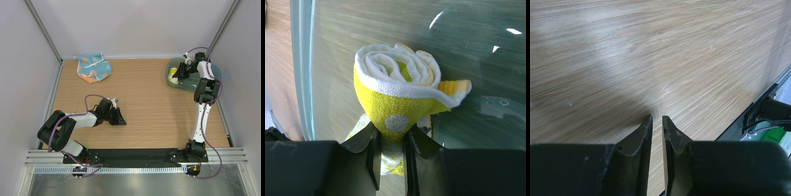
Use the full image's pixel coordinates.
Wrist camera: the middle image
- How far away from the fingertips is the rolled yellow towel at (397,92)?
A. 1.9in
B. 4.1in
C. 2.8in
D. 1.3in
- C
